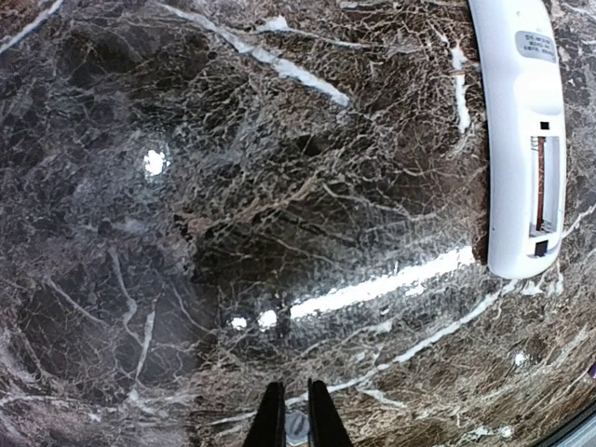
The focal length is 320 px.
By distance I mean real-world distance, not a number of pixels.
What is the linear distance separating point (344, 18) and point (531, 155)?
0.097m

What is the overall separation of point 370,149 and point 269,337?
0.303 ft

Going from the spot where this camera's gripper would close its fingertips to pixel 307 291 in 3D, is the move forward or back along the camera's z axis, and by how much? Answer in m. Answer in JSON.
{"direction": "forward", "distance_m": 0.042}

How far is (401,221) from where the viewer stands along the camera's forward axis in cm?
13.0

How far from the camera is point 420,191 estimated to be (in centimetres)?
12.7

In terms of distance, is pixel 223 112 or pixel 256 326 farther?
pixel 256 326

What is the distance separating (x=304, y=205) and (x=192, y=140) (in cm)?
5.0

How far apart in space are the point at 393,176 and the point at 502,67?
6.9 cm

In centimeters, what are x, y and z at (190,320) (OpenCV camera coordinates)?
(-4.5, 4.3, 13.4)

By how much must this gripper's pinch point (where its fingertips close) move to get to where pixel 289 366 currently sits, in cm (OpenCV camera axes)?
(-0.3, 1.4, 5.2)

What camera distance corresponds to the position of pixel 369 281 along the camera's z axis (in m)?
0.135

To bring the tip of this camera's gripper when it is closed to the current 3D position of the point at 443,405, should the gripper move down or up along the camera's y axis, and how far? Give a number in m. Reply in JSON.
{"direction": "down", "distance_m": 0.059}

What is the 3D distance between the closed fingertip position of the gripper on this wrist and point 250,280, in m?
0.053

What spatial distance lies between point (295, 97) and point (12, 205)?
14.2cm

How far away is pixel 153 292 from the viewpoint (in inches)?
5.10

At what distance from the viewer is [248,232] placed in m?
0.126

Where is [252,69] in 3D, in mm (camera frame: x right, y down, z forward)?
(-14, -59, 111)

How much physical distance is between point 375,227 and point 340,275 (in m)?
0.025

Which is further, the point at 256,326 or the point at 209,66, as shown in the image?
the point at 256,326

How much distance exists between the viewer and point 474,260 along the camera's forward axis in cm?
13.8

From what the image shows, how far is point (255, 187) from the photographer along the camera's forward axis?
4.80 inches

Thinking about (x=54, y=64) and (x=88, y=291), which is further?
(x=88, y=291)

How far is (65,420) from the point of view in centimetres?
14.8

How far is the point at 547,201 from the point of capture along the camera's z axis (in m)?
0.114

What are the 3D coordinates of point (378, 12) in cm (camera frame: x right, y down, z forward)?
(3.6, -8.7, 10.7)
